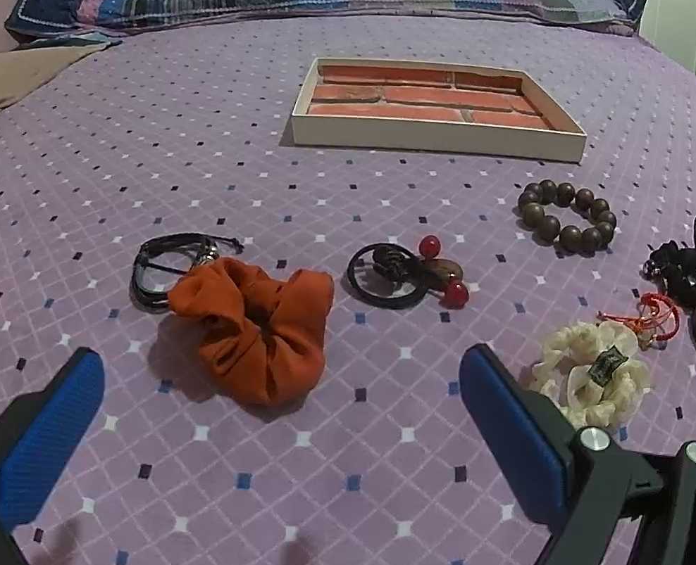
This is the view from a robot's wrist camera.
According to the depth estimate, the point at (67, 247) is 29.6 cm from the camera.
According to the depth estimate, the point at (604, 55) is 87.4 cm from the camera.
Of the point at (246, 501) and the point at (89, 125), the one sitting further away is the point at (89, 125).
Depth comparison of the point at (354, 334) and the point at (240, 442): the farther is the point at (354, 334).
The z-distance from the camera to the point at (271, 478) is 19.6 cm.
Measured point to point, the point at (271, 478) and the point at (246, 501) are 1.7 cm apart.
